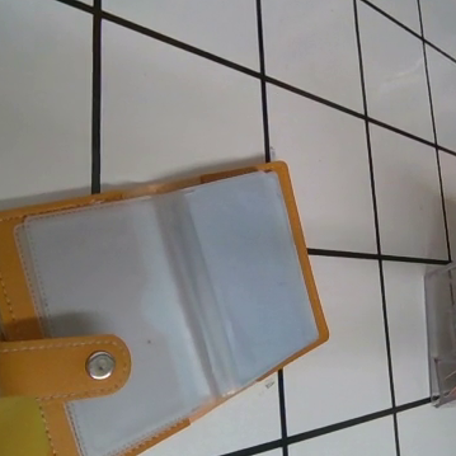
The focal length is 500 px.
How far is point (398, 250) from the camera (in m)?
0.359
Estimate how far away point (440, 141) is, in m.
0.432
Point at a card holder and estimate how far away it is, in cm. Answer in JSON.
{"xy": [158, 310], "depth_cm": 21.0}
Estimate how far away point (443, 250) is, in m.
0.405
